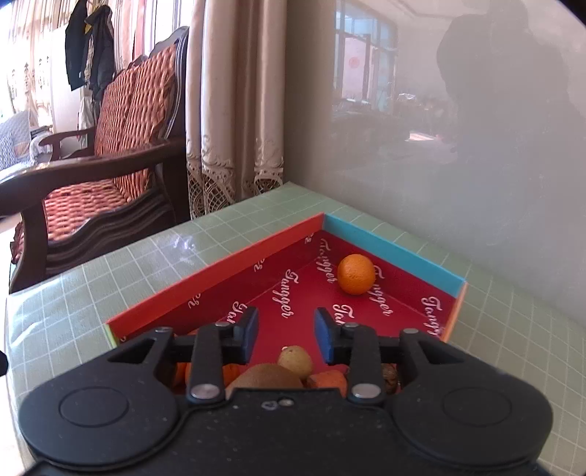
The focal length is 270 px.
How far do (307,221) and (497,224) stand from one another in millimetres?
287

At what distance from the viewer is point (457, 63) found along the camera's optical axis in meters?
0.260

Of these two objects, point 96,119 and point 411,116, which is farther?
point 96,119

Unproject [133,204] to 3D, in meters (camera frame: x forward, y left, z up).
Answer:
(0.621, 0.397, 0.116)

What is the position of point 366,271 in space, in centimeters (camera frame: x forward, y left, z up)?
(25.5, -7.7, -2.1)

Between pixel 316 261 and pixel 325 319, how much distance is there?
0.673 feet

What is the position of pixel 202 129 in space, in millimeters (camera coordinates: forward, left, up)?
(477, 165, 235)

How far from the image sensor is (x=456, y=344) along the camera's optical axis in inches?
8.53

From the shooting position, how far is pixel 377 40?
329 millimetres

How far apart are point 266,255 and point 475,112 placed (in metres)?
0.343

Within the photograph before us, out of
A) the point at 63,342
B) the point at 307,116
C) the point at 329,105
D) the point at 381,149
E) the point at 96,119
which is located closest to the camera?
the point at 63,342

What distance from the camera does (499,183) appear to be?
0.944 ft

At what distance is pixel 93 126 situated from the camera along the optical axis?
60.26 inches

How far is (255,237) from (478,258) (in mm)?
339

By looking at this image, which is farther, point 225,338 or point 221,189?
point 221,189

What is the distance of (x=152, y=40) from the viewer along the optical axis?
1.146 m

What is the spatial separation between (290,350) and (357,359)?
118mm

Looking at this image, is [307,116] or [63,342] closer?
[63,342]

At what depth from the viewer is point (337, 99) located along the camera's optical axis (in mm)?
433

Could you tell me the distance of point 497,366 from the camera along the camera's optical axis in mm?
188

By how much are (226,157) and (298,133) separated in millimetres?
155

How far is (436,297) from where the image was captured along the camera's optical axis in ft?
0.759

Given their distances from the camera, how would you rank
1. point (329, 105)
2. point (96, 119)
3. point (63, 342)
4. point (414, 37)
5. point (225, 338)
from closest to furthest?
point (225, 338) → point (63, 342) → point (414, 37) → point (329, 105) → point (96, 119)
